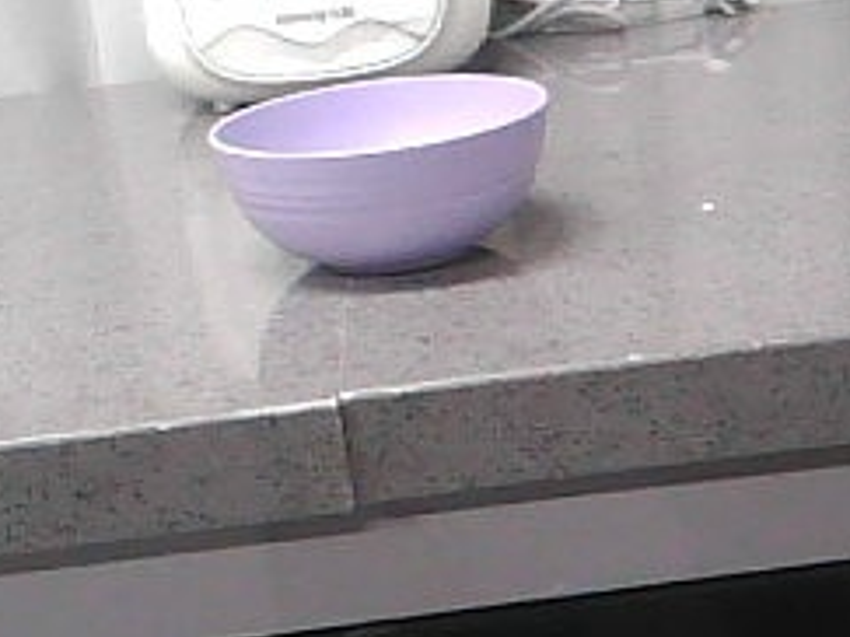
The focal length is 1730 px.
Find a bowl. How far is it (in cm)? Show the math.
Location: (376, 180)
Endpoints: (229, 188), (536, 163)
Size in the image = sqrt((536 - 229)^2 + (188 - 163)^2) = 308 px
Actual size ≈ 11.6 cm
Distance = focal length * actual size / size in the image = 1730 * 11.6 / 308 = 65.2 cm
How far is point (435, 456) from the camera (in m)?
0.565
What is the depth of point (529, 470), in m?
0.570
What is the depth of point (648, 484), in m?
0.582
